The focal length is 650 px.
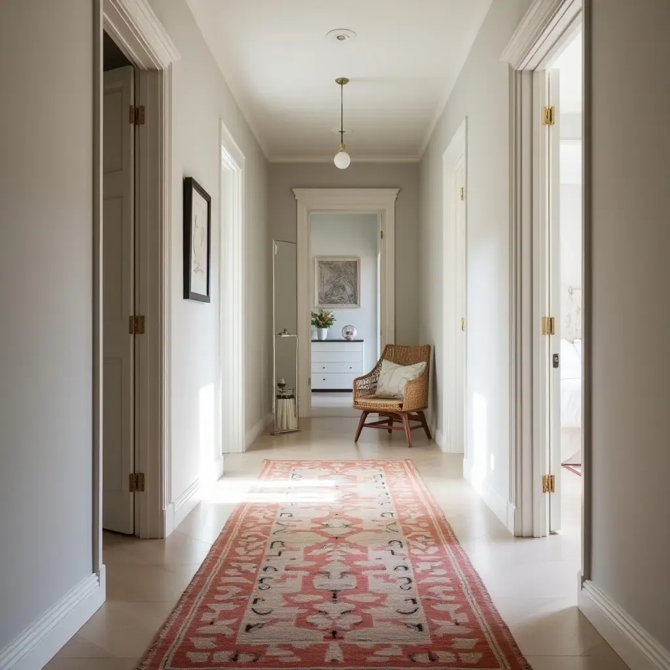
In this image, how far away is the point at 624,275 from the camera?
6.26 ft

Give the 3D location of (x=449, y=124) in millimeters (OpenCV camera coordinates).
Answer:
(854, -1574, 4879)

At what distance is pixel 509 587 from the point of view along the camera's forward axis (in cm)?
243

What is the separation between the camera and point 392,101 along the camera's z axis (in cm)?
511

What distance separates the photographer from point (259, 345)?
606 cm

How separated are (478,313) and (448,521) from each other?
1259 mm

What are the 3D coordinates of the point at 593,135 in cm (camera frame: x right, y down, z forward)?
(86, -66, 215)

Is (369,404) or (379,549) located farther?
(369,404)

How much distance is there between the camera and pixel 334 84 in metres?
4.75

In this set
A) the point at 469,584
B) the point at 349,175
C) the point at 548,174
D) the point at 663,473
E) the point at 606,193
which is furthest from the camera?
the point at 349,175

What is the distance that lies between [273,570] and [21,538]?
3.64ft

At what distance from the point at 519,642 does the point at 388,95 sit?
4084 mm

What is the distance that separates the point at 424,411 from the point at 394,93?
2949mm

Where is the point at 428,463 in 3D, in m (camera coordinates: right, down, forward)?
(0.68, 0.93, 4.74)

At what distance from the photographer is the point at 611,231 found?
201 centimetres

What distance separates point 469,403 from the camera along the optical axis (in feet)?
13.9

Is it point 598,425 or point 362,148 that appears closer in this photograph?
point 598,425

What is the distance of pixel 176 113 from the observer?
3207mm

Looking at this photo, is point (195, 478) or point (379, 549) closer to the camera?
point (379, 549)

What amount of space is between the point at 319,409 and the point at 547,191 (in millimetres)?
5131

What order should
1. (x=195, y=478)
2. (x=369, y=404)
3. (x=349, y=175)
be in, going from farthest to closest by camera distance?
(x=349, y=175), (x=369, y=404), (x=195, y=478)

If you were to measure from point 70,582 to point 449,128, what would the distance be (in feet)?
13.2

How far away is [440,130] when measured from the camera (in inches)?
210
